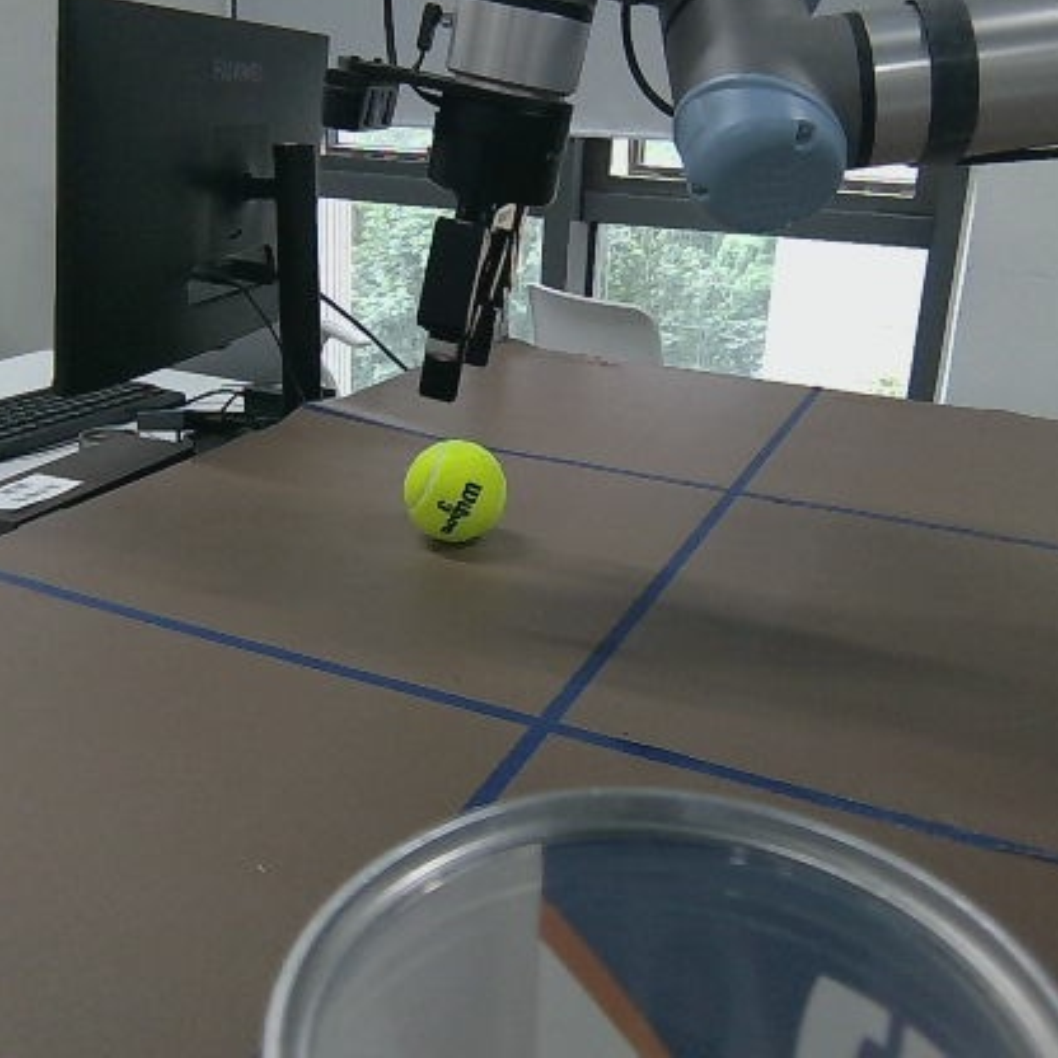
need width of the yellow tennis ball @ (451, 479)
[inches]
approx. 2.6 inches
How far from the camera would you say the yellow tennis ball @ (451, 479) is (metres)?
approx. 0.763 metres
